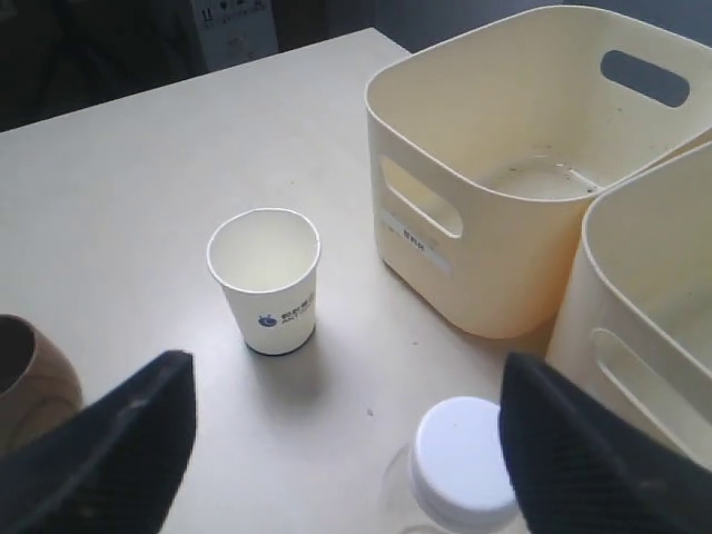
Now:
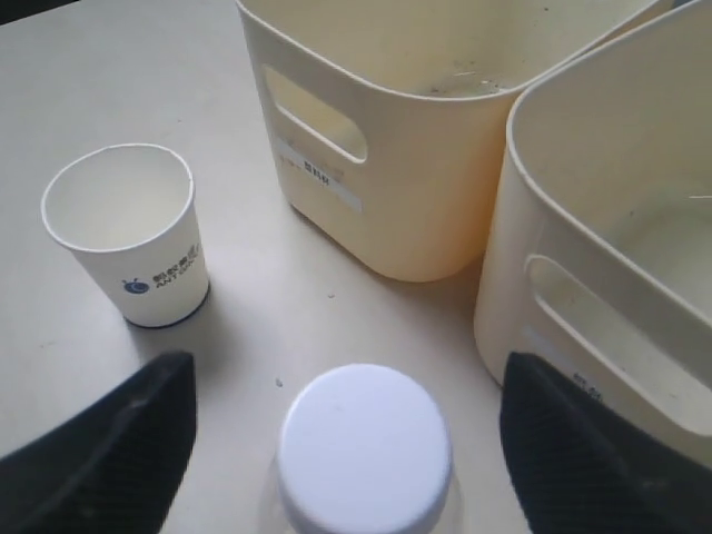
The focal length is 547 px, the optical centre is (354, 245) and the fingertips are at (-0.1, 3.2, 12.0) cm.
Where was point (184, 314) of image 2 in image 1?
[294, 346]
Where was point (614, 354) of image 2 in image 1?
[664, 417]
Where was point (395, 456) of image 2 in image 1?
[494, 458]
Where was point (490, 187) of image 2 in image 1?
[563, 265]
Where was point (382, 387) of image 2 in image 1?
[484, 415]
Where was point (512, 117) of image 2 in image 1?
[586, 218]
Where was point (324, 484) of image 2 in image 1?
[447, 472]
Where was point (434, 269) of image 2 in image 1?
[510, 328]
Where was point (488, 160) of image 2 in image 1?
[564, 244]
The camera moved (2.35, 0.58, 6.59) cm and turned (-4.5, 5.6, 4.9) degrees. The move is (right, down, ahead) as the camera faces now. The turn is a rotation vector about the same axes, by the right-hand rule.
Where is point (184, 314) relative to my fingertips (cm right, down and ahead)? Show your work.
In image 1: (294, 346)
Lens distortion: small
Without the rotation = (294, 346) rotated by (4.5, -5.6, -4.9) degrees = (247, 310)
Disparity in x = 247 − 184 = 63 px
Pixels from centre = 247 − 354 = -107 px
Depth = (focal length × move right − pixels from centre × move ahead) / disparity = (547 × 2.35 − (-107) × 6.59) / 63 = (1285.45 − (-705.13)) / 63 = 1990.58 / 63 = 31.6 cm
Right of the camera = (x − centre x) × depth / focal length = (184 − 354) × 31.6 / 547 = -9.8 cm
Down from the camera = (y − centre y) × depth / focal length = (314 − 245) × 31.6 / 547 = 4.0 cm
Offset = (right, down, depth) − fingertips = (-9.8, 4.0, 31.6) − (-0.1, 3.2, 12.0) = (-9.7, 0.8, 19.6) cm
Between the fingers? no
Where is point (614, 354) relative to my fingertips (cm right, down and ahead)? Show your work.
In image 1: (664, 417)
Lens distortion: small, but the point shifts too little to triangulate reliably
Estimated depth ≈ 30.7 cm
Right of the camera = (x − centre x) × depth / focal length = (614 − 354) × 30.7 / 547 = 14.6 cm
Down from the camera = (y − centre y) × depth / focal length = (354 − 245) × 30.7 / 547 = 6.1 cm
Offset = (right, down, depth) − fingertips = (14.6, 6.1, 30.7) − (-0.1, 3.2, 12.0) = (14.7, 2.9, 18.7) cm
Between the fingers? no
